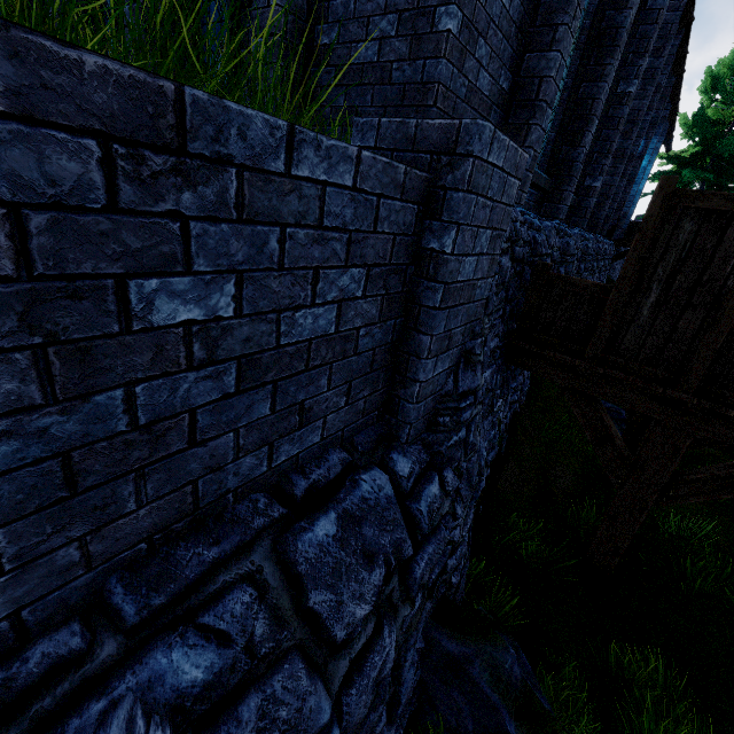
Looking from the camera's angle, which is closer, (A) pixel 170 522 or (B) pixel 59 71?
(B) pixel 59 71

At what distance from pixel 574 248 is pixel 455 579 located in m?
7.89

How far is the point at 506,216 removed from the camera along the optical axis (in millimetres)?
2887

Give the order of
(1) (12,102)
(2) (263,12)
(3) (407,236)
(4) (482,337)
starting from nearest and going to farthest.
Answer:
(1) (12,102) < (3) (407,236) < (4) (482,337) < (2) (263,12)

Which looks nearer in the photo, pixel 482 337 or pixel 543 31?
pixel 482 337

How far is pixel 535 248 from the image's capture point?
5844mm

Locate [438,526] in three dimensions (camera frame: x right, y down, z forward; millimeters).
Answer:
(611, 1363, 3127)

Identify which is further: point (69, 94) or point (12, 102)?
point (69, 94)

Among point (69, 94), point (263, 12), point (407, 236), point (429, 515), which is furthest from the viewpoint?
point (263, 12)

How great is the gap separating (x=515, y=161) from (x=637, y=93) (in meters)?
12.0

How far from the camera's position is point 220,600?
5.45 ft

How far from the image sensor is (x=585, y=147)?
22.0ft

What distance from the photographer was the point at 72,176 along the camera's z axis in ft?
3.18

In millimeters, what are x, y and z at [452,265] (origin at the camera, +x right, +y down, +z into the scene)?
(567, -674, 2436)

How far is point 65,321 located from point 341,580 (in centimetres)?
181

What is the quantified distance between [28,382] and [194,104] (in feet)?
3.16

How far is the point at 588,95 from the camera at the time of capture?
6.45 metres

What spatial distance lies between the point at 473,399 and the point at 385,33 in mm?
3642

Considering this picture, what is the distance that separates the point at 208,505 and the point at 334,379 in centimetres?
96

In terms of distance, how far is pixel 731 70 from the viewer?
72.0ft

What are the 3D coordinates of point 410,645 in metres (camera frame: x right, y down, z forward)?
(0.34, 2.17, 2.87)

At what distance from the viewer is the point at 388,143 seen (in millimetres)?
2449

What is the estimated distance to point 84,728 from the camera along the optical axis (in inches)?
47.8
